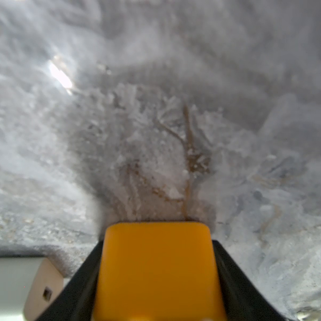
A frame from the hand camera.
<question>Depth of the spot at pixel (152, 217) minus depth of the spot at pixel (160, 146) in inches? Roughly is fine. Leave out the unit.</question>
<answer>1</answer>
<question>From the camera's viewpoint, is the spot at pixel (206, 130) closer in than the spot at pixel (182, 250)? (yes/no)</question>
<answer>Yes.</answer>
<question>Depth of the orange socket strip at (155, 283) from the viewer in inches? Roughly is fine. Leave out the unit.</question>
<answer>3</answer>
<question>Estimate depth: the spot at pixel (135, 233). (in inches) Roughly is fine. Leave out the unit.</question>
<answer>3</answer>
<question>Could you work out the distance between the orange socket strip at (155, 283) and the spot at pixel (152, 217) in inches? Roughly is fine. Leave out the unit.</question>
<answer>1</answer>
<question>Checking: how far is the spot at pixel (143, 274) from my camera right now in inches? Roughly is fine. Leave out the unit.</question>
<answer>3</answer>
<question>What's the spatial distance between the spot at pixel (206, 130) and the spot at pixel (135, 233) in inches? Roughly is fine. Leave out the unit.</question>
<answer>2</answer>
